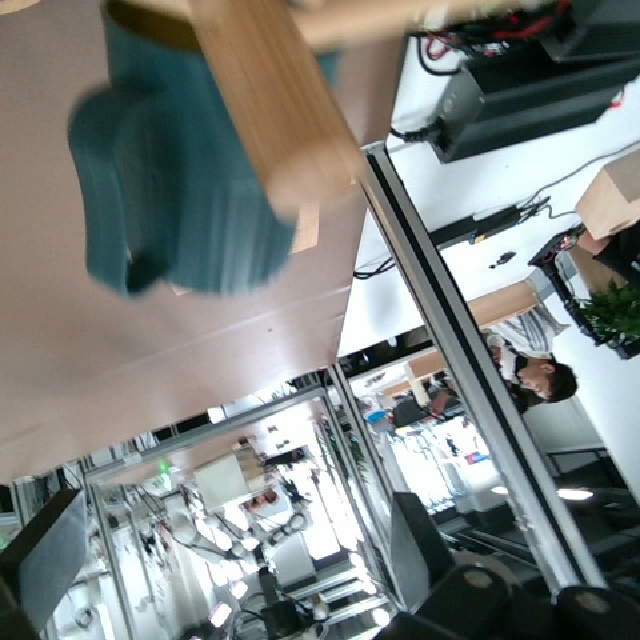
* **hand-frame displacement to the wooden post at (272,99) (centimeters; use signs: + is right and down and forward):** 1.1, -11.7, -3.8
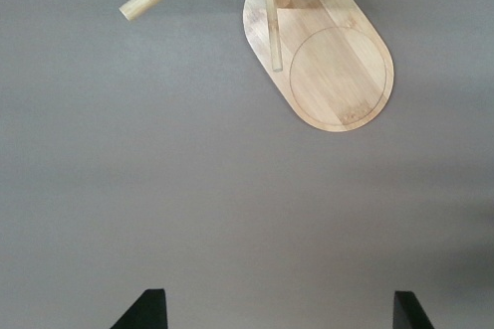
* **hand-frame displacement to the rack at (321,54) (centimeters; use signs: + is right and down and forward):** 3.1, -17.4, 32.6
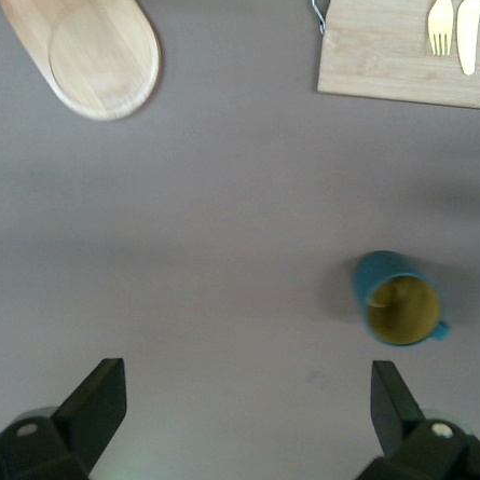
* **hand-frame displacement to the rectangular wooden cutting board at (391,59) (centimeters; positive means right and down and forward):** 13.7, -21.7, 31.0
